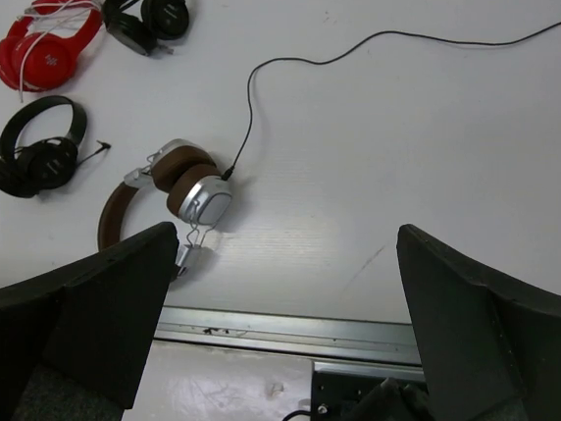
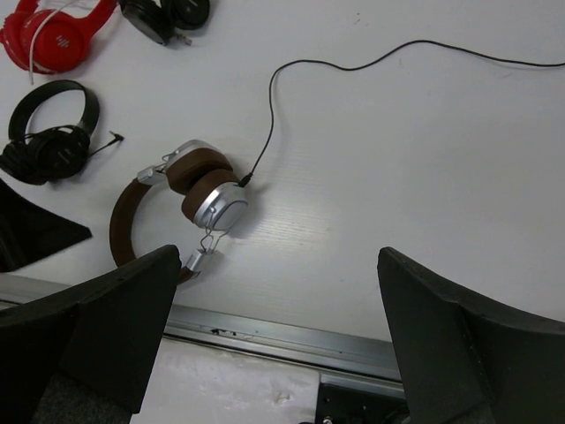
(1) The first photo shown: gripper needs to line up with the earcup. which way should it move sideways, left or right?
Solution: left
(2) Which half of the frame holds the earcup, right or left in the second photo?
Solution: left
